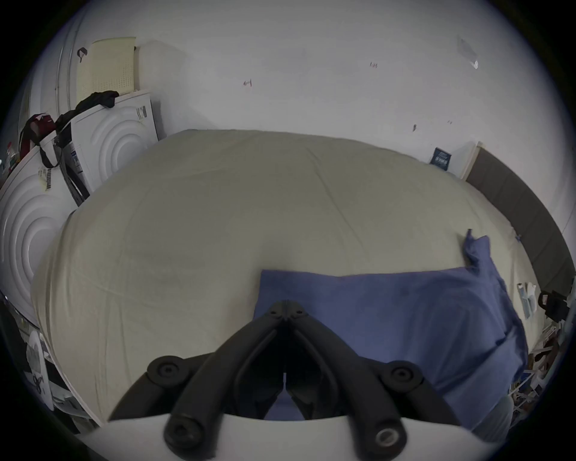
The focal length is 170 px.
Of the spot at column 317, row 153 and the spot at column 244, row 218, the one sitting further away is the spot at column 317, row 153.
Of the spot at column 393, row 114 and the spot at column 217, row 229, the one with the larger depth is the spot at column 393, row 114.
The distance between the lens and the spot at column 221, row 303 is 18 cm.
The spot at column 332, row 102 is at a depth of 71 cm.
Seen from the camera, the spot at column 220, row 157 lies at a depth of 46 cm.
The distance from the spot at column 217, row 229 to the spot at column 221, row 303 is 12 cm.
